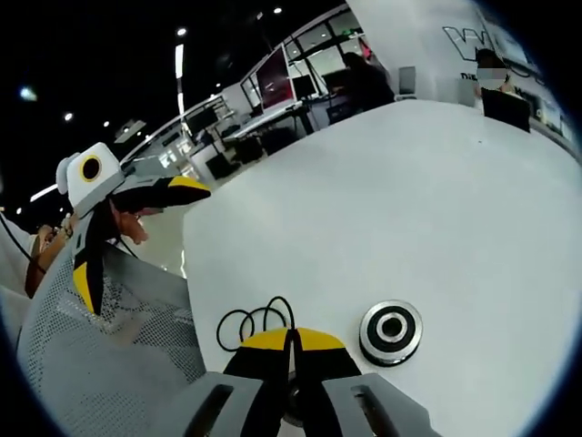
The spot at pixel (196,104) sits 4.11 metres from the camera.
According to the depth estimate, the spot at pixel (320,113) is 1.71 metres from the camera.
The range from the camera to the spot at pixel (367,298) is 0.14 metres.
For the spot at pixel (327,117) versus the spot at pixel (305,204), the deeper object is the spot at pixel (327,117).
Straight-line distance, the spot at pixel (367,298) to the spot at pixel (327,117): 2.07 metres.
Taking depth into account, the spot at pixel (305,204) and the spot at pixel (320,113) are 1.90 metres apart.
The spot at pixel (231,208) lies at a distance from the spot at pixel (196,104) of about 5.88 metres.
